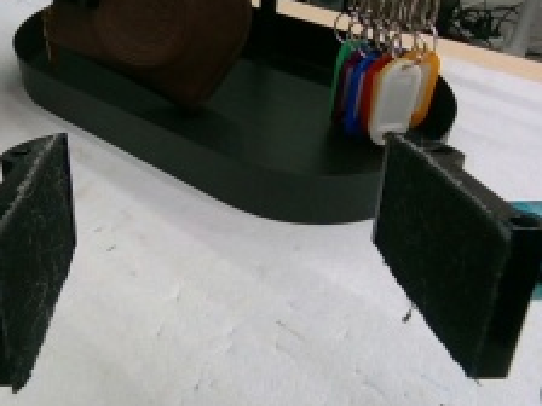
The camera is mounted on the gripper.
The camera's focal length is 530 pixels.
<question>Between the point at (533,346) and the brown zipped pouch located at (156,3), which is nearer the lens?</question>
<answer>point at (533,346)</answer>
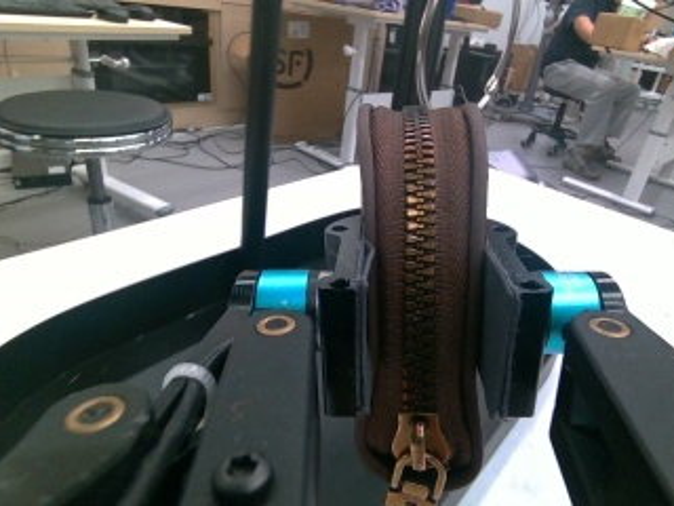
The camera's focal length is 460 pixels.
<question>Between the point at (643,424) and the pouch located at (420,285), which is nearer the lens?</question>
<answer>point at (643,424)</answer>
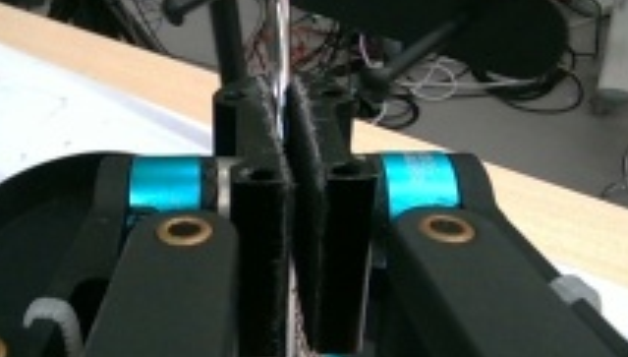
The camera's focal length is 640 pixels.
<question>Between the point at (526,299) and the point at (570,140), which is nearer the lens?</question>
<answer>point at (526,299)</answer>
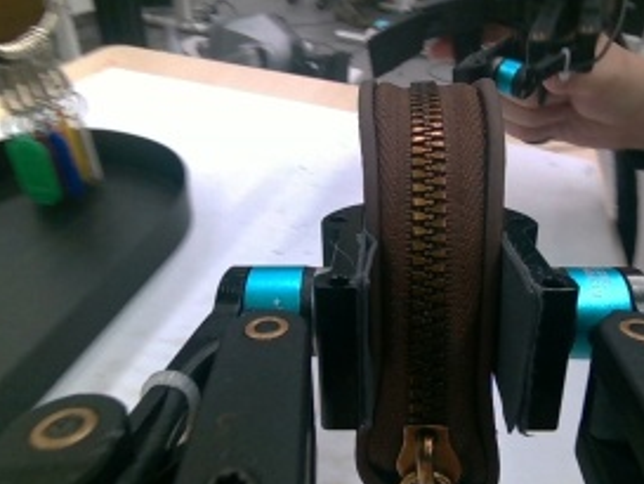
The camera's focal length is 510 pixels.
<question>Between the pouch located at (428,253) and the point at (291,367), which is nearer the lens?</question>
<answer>point at (291,367)</answer>
